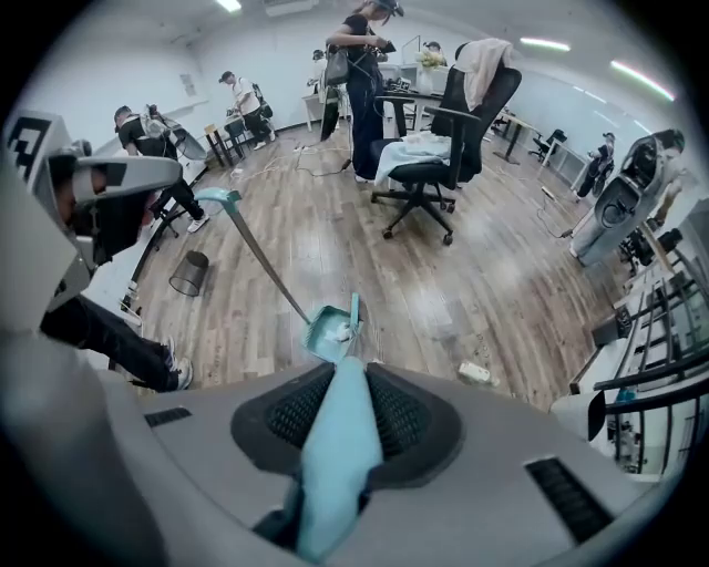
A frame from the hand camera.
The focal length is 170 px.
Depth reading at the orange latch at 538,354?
not in this picture

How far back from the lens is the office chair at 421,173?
about 66.2 centimeters

